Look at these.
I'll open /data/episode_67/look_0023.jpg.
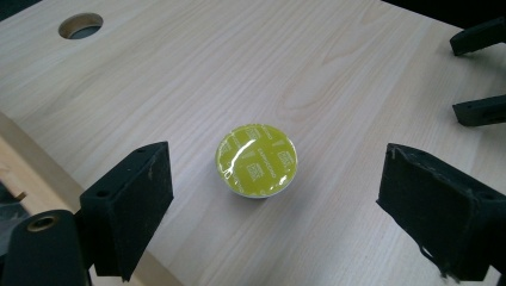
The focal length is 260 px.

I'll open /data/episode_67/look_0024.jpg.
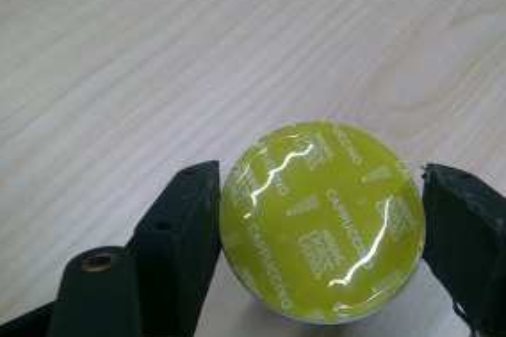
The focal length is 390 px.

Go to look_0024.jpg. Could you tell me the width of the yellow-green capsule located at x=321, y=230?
4.6 centimeters, roughly.
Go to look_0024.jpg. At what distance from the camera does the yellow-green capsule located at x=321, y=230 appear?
I'd estimate 8.4 centimeters.
